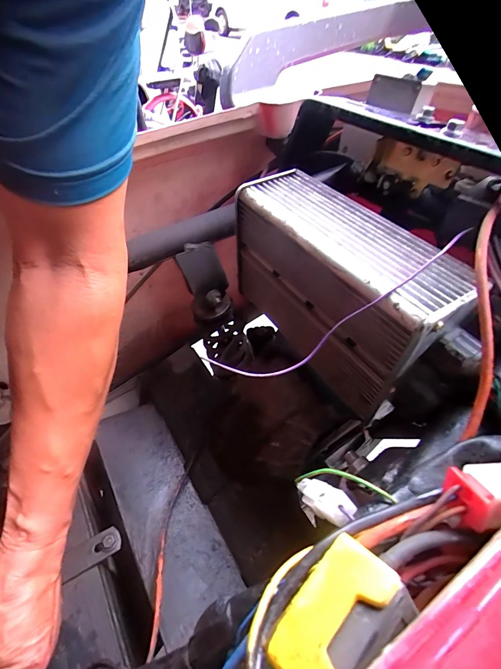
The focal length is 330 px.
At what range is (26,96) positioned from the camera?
0.480ft

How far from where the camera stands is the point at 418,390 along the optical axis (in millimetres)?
199

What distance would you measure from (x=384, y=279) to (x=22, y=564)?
31.7cm

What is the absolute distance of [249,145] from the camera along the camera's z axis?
13.14 inches

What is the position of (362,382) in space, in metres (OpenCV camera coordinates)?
(0.071, 0.031, 0.208)

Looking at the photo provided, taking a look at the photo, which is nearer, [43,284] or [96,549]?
[43,284]

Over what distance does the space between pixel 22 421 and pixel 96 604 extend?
193 mm

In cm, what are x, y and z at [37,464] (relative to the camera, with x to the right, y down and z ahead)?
(-15.0, 9.1, 23.0)

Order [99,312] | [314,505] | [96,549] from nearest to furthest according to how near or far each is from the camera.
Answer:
[314,505]
[99,312]
[96,549]

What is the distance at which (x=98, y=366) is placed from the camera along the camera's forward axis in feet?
0.771

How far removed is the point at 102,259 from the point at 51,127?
2.97 inches

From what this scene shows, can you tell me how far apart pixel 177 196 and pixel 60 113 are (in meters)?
0.206

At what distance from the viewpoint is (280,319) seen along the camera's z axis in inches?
10.74

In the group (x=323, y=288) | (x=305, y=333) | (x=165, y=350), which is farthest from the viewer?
(x=165, y=350)

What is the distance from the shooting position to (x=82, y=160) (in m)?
0.173

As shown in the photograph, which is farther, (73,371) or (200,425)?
(200,425)

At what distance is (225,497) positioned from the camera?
33.8 centimetres

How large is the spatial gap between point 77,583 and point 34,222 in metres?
0.315

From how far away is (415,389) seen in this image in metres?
0.201

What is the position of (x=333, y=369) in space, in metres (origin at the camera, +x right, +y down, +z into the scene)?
(0.059, 0.025, 0.232)

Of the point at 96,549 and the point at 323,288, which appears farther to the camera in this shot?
the point at 96,549

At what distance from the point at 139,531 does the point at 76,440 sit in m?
0.138

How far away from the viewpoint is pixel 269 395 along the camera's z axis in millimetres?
330
